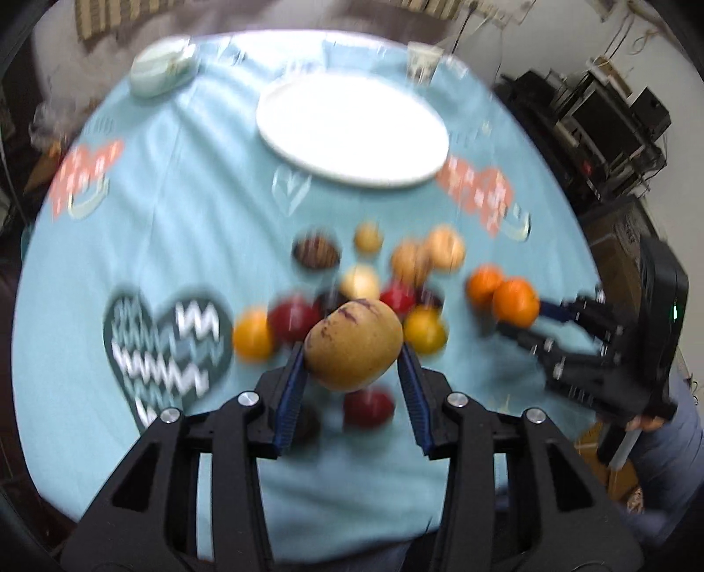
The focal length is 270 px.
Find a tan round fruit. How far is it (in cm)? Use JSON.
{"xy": [357, 342], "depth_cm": 9.8}
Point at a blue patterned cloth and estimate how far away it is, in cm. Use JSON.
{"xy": [184, 213], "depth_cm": 23.6}
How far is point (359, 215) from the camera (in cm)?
27.8
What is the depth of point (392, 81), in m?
0.42
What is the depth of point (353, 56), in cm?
43.8
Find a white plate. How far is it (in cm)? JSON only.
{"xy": [348, 128], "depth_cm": 32.7}
